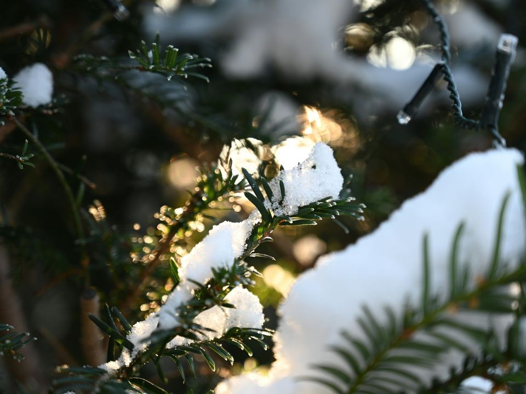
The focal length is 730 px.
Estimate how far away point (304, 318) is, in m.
0.441
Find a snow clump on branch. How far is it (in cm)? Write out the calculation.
Pixel: (35, 84)
Edge pixels: (30, 65), (40, 104)
Apparent size = sqrt((40 - 30)^2 + (104 - 65)^2) = 40 px
Physical size ≈ 3.1 cm
Distance = focal length * physical size / apparent size = 730 * 3.1 / 40 = 56.6 cm
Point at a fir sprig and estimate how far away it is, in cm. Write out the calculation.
Pixel: (146, 63)
Edge pixels: (76, 63), (210, 63)
Apparent size = 210 - 76 = 134 px
Physical size ≈ 9.3 cm
Distance = focal length * physical size / apparent size = 730 * 9.3 / 134 = 50.7 cm
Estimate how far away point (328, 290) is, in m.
0.440
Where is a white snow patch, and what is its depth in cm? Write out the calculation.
Pixel: (307, 181)
Edge pixels: (272, 208), (335, 161)
Apparent size = sqrt((335 - 272)^2 + (208 - 161)^2) = 79 px
Physical size ≈ 5.0 cm
Distance = focal length * physical size / apparent size = 730 * 5.0 / 79 = 46.2 cm
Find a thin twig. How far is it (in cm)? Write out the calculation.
Pixel: (65, 189)
Edge pixels: (14, 116), (88, 285)
Apparent size = sqrt((88 - 14)^2 + (285 - 116)^2) = 184 px
Physical size ≈ 13.2 cm
Distance = focal length * physical size / apparent size = 730 * 13.2 / 184 = 52.4 cm
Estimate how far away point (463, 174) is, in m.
0.461
